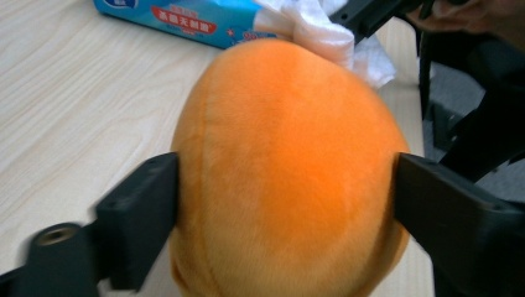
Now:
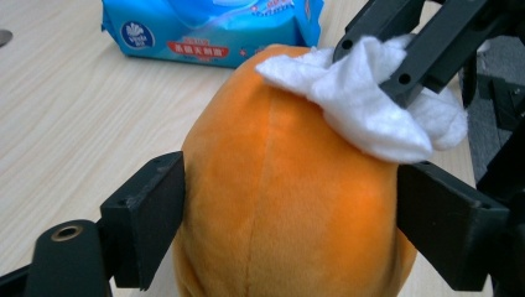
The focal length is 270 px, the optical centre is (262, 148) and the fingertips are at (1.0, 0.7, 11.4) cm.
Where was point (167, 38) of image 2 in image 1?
[152, 3]
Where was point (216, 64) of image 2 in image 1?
[199, 40]
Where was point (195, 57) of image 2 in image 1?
[179, 28]
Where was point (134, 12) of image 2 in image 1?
out of view
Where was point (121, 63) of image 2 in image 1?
[94, 20]
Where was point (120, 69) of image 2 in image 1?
[93, 26]
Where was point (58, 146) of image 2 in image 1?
[11, 97]
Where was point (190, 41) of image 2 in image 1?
[176, 10]
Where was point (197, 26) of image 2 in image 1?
out of view
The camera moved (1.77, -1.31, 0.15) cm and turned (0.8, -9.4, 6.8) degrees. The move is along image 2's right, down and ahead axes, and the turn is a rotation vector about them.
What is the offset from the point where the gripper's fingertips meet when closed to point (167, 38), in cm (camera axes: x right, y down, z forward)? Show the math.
Match in image 1: (152, 3)
Lens distortion: small
Corrected for the turn = (152, 3) rotated by (-0.8, 9.4, -6.8) degrees = (186, 26)
Parallax in x = 186 - 167 = 19 px
Pixels from centre = 186 - 262 = -76 px
Depth = (focal length * move right - pixels from centre * move ahead) / parallax = (270 * 1.77 - (-76) * 0.15) / 19 = (477.9 - (-11.4)) / 19 = 489.3 / 19 = 25.8 cm
Right of the camera = (x - centre x) * depth / focal length = (167 - 262) * 25.8 / 270 = -9.1 cm
Down from the camera = (y - centre y) * depth / focal length = (38 - 148) * 25.8 / 270 = -10.5 cm
From the fingertips = (right, down, depth) - fingertips = (-9.1, -10.5, 25.8) - (1.0, 0.7, 11.4) = (-10.1, -11.2, 14.4) cm
If I closed now, would that point be between the fingertips? no
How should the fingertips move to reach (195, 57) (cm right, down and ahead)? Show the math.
Match in image 1: (179, 28)
Lens distortion: small
Corrected for the turn = (179, 28) rotated by (-0.8, 9.4, -6.8) degrees = (213, 45)
Parallax in x = 213 - 195 = 18 px
Pixels from centre = 213 - 262 = -49 px
Depth = (focal length * move right - pixels from centre * move ahead) / parallax = (270 * 1.77 - (-49) * 0.15) / 18 = (477.9 - (-7.35)) / 18 = 485.25 / 18 = 27.0 cm
Right of the camera ~ -6.8 cm
Down from the camera ~ -9.2 cm
From the fingertips = (right, down, depth) - fingertips = (-6.8, -9.2, 27.0) - (1.0, 0.7, 11.4) = (-7.8, -9.9, 15.6) cm
If I closed now, would that point be between the fingertips? no
